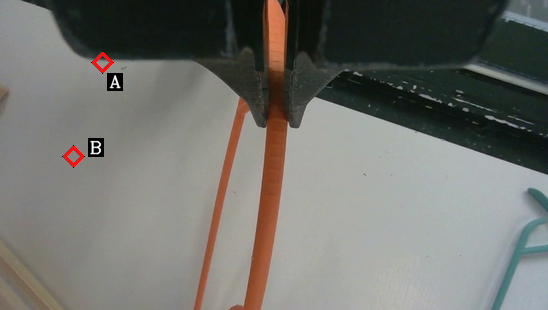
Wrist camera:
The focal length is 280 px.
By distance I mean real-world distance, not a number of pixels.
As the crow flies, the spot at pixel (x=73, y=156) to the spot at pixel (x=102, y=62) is 122 millimetres.
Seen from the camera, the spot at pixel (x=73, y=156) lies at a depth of 339 millimetres.
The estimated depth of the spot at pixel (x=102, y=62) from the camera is 344 millimetres.
